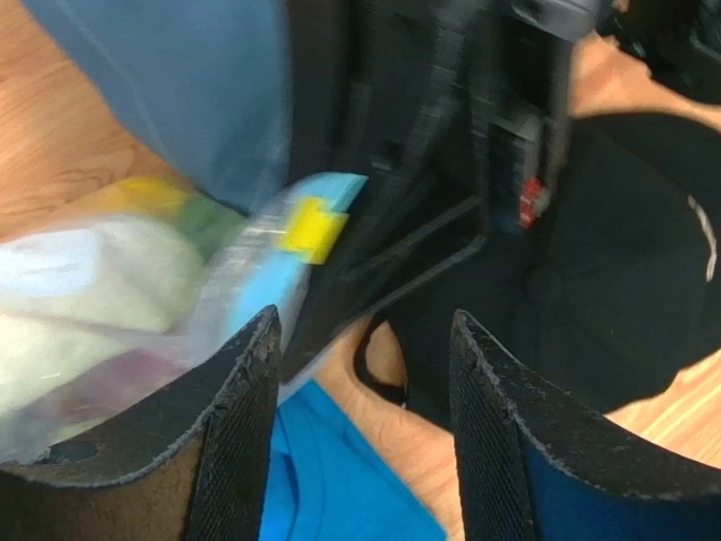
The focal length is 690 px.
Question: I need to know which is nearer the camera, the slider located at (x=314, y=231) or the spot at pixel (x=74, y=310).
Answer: The slider located at (x=314, y=231)

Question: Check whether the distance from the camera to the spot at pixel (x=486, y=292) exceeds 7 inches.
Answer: Yes

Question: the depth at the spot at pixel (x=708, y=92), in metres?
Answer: 0.233 metres

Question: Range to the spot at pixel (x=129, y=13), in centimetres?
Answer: 28.5 centimetres

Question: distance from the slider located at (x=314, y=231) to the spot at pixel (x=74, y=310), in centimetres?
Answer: 9.7 centimetres

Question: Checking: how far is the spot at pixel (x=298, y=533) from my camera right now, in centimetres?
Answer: 37.5 centimetres

